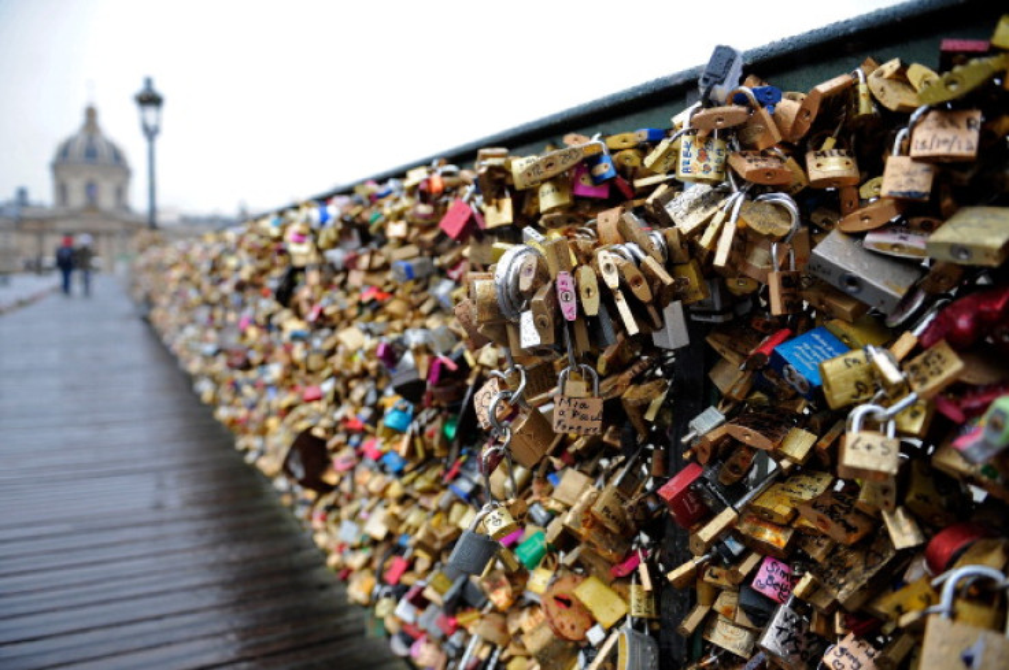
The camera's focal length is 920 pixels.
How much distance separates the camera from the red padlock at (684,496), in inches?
29.8
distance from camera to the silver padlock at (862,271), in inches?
24.7
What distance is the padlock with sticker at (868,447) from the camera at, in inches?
22.7
